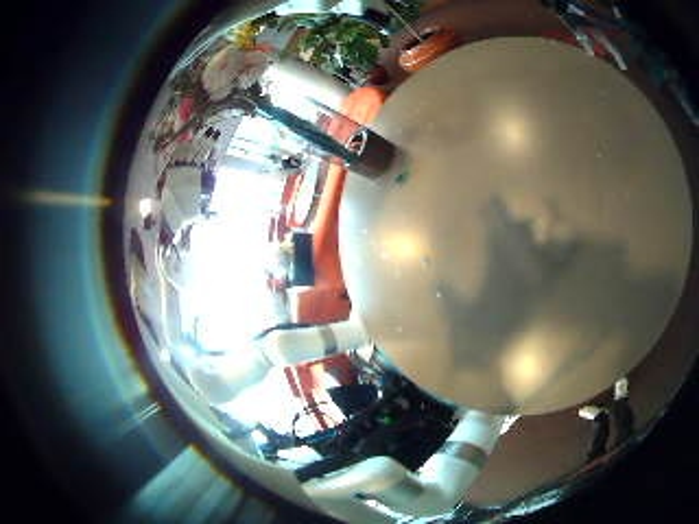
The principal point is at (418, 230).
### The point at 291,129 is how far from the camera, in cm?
The depth is 23.9 cm.

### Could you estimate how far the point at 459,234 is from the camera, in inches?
About 10.4 in.

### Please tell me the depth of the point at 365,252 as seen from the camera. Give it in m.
The depth is 0.413 m.

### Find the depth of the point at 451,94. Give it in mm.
Looks like 309 mm.

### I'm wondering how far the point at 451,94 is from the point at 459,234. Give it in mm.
approx 326 mm

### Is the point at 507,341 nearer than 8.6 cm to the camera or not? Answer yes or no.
no

